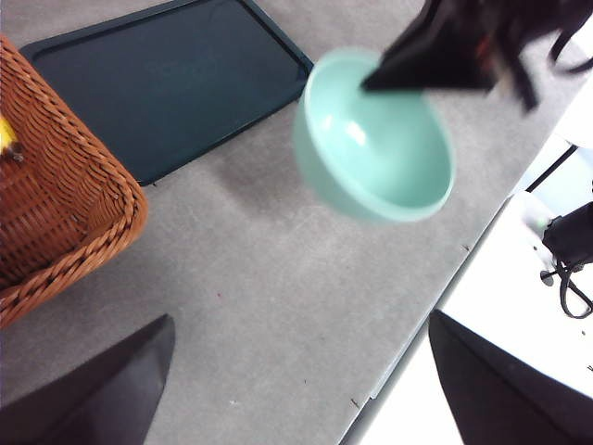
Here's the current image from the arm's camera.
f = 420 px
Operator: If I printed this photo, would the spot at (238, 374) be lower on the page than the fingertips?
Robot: yes
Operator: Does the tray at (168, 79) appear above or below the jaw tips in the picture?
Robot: above
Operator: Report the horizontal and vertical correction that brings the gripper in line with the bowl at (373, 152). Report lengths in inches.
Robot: 2.3 right; 0.1 up
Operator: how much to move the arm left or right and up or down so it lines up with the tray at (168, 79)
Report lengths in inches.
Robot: 5.2 left; 2.3 up
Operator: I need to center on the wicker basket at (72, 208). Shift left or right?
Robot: left
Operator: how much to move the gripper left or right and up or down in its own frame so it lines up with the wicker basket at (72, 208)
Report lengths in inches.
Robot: 6.8 left; 1.1 down
